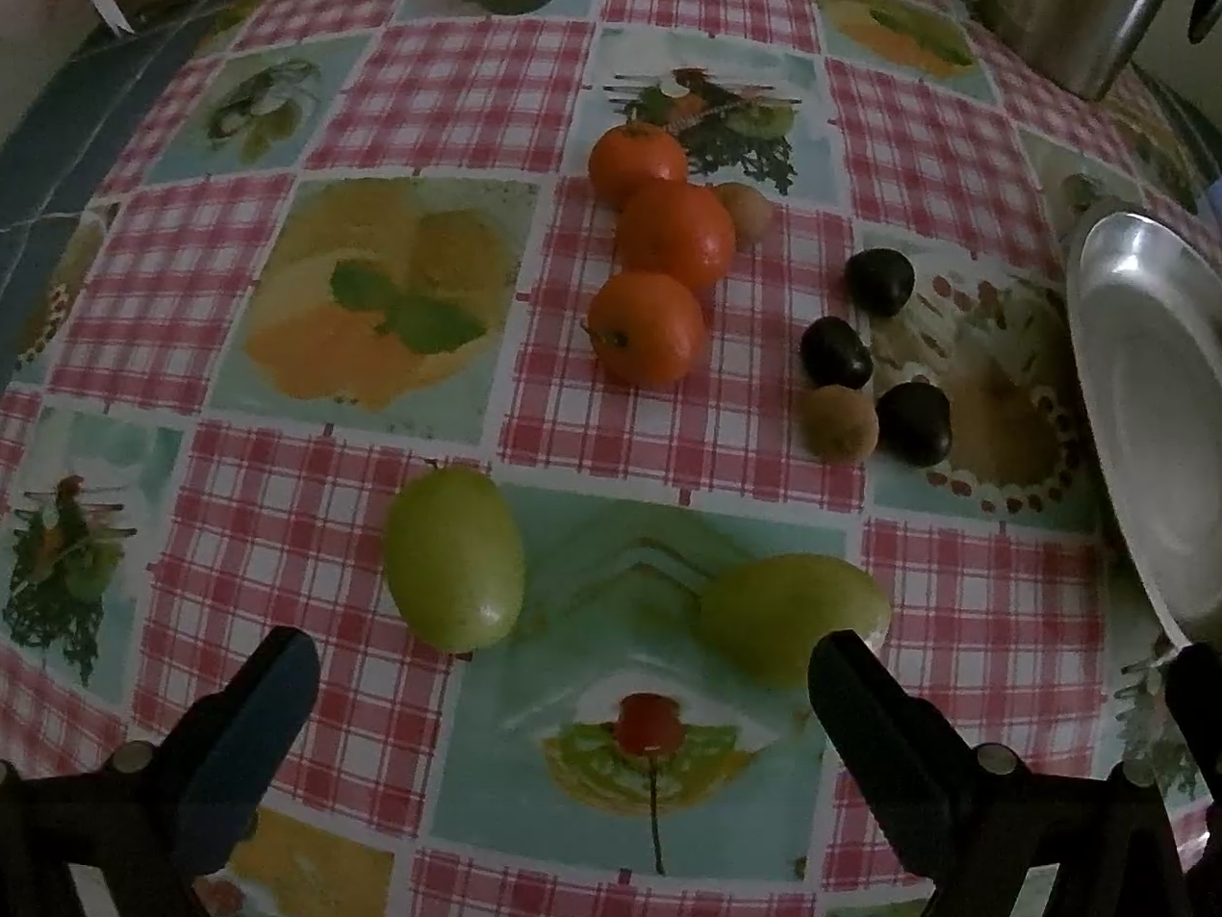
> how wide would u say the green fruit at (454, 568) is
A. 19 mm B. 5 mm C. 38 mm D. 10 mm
C
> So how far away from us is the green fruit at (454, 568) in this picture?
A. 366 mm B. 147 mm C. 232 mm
B
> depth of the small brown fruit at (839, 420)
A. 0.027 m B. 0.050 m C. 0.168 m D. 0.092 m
C
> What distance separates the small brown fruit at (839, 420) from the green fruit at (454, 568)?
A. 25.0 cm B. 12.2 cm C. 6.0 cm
B
